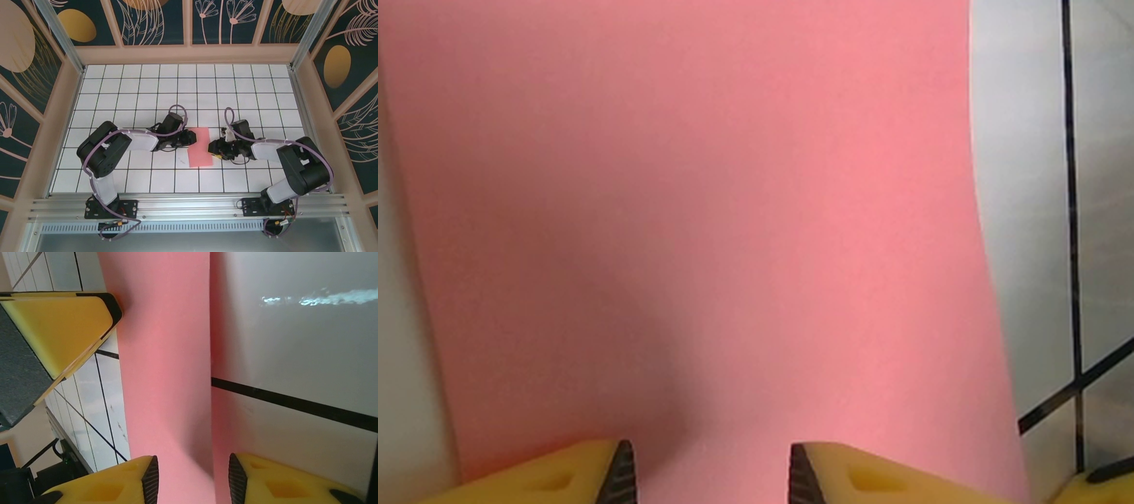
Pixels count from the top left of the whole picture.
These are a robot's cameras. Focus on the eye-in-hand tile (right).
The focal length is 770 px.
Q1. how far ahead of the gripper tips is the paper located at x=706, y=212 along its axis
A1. 0.9 inches ahead.

